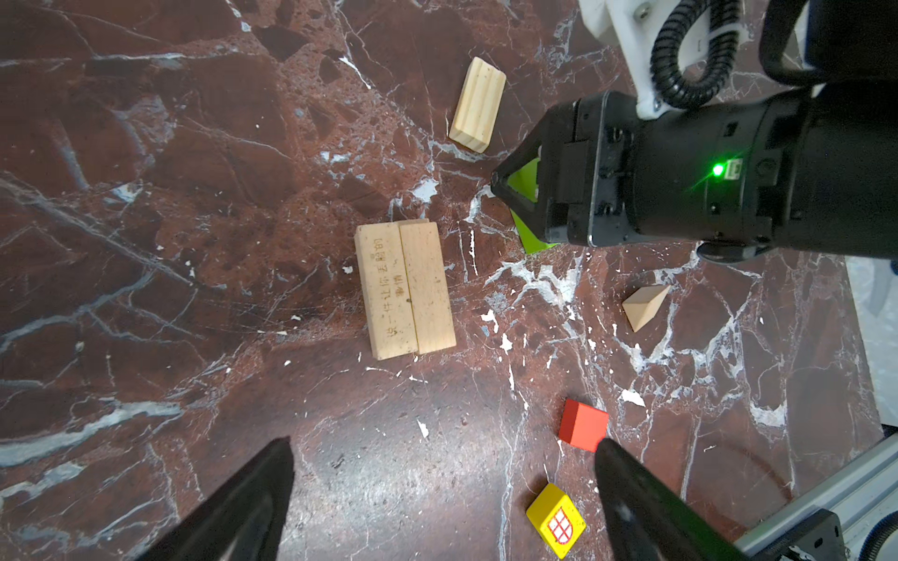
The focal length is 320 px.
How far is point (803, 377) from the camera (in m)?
0.36
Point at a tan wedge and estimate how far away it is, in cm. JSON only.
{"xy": [644, 302], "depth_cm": 26.4}
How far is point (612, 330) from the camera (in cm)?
27.7
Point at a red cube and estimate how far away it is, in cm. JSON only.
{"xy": [583, 431], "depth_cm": 24.0}
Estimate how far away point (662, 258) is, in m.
0.31
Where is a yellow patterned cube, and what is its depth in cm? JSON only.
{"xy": [557, 520], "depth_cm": 22.1}
